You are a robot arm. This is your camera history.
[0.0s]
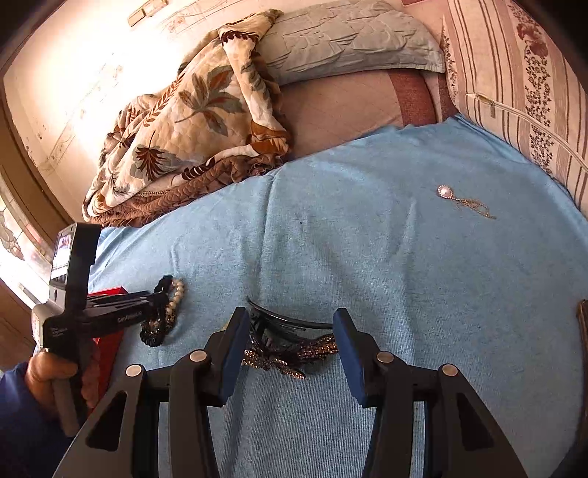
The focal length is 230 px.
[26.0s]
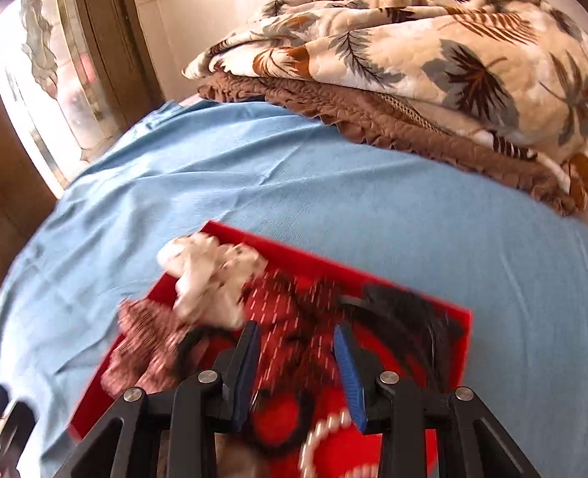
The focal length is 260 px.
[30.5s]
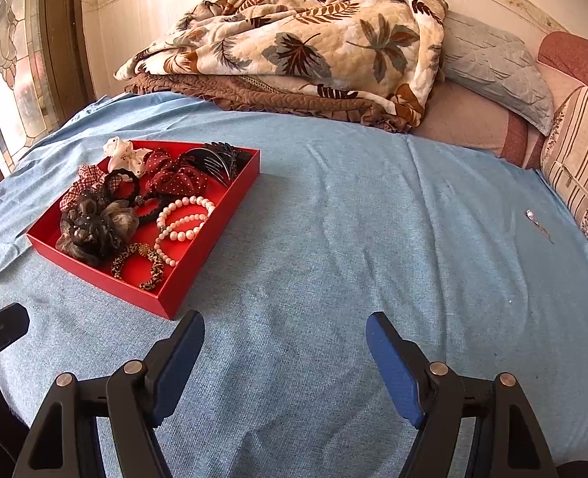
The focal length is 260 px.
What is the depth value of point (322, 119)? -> ~51 cm
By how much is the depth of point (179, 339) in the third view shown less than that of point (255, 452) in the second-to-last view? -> 4 cm
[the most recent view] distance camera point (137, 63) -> ~59 cm
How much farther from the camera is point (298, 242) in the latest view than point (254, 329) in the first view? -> 8 cm
